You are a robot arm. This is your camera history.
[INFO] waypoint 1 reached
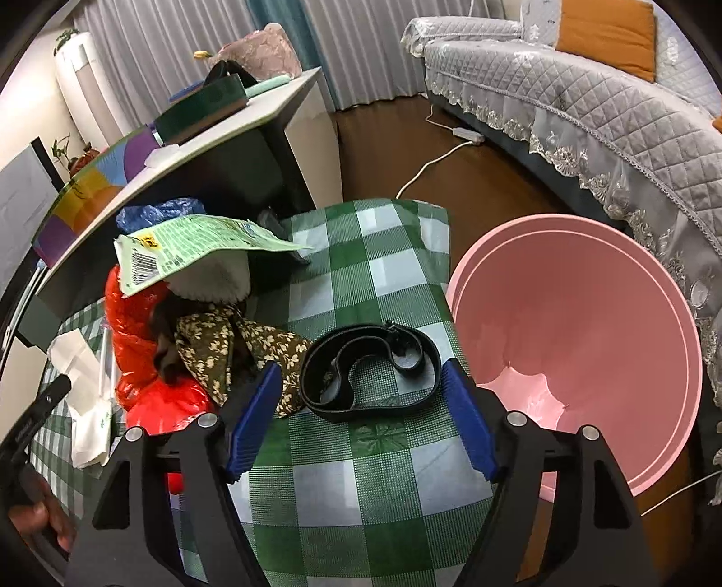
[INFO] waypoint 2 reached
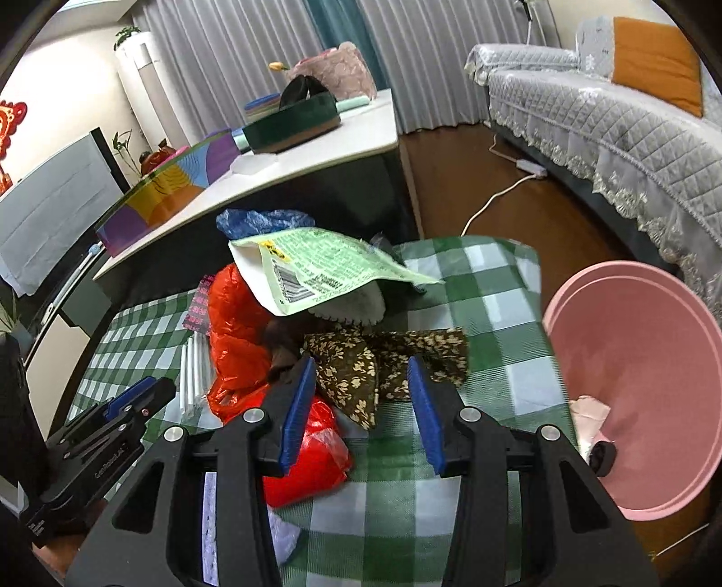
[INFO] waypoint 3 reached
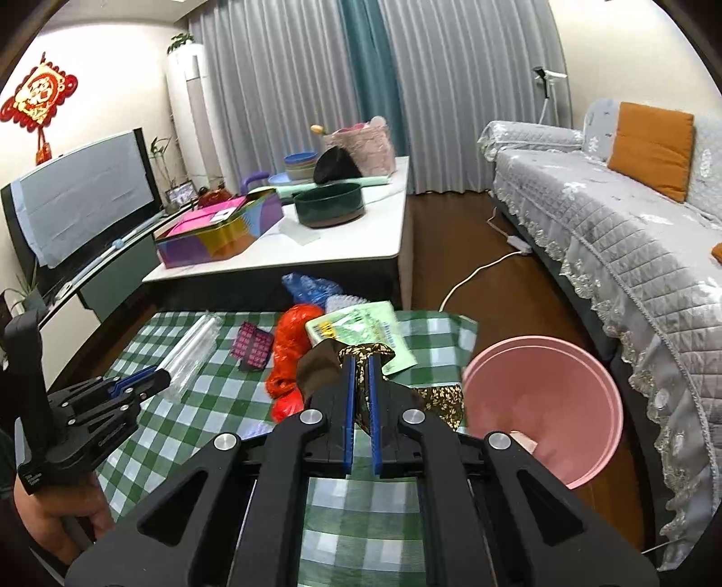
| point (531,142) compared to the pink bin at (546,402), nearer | pink bin at (546,402) |
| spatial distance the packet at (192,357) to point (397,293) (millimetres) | 296 |
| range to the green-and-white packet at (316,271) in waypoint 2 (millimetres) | 149 |
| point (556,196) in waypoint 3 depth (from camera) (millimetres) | 704 |
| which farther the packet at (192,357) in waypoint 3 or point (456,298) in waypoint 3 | point (456,298) in waypoint 3 |
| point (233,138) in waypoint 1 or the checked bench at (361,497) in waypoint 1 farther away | point (233,138) in waypoint 1 |
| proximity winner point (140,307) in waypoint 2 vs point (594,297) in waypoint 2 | point (594,297) in waypoint 2 |
